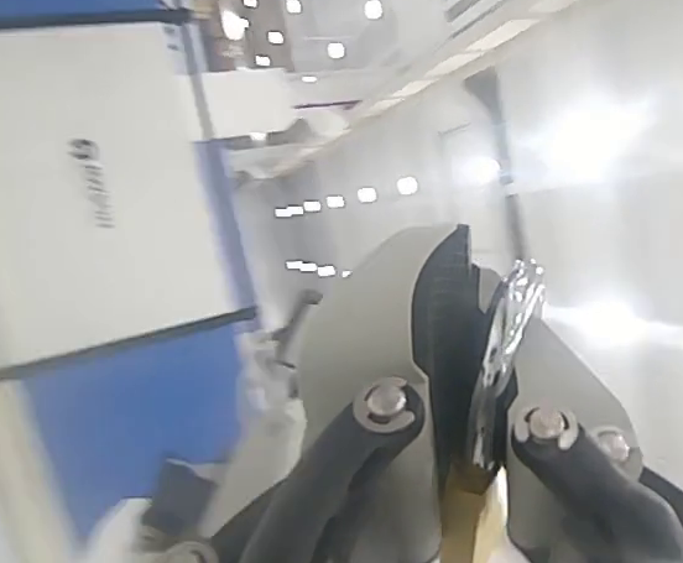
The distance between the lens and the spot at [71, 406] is 299 cm.
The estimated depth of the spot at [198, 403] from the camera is 311 cm.
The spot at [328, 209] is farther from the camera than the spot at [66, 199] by 577 cm.
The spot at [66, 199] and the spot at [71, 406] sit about 93 cm from each other.
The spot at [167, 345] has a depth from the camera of 305 cm.
